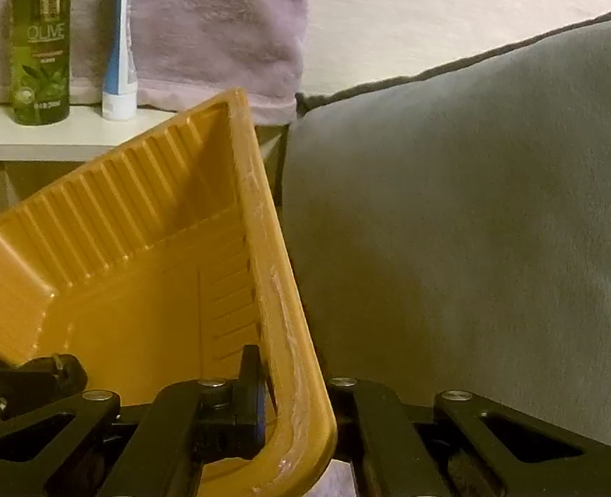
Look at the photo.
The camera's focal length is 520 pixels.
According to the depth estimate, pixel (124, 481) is 5.9 centimeters from the camera.
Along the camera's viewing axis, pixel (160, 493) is 5.7 centimeters out.
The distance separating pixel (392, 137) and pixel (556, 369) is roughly 15.2 centimeters.
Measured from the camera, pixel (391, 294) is 25.1 centimeters away.
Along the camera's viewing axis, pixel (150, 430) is 7.5 centimeters out.
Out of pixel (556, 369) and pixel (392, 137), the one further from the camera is pixel (392, 137).
